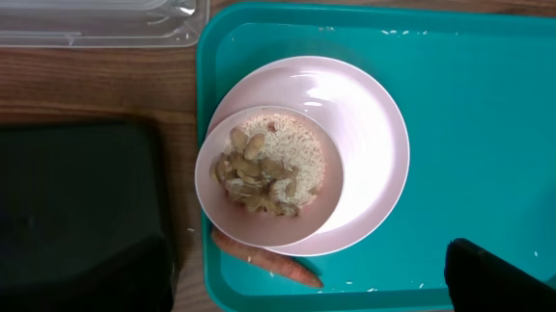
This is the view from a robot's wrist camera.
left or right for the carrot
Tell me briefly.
Should be left.
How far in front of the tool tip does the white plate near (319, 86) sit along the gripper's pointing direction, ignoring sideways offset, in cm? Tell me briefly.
About 20.6 cm.
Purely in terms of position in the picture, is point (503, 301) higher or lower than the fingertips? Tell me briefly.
Point (503, 301) is lower in the picture.
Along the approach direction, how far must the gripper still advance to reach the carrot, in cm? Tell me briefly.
About 14.5 cm.
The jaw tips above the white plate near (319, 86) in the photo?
No.
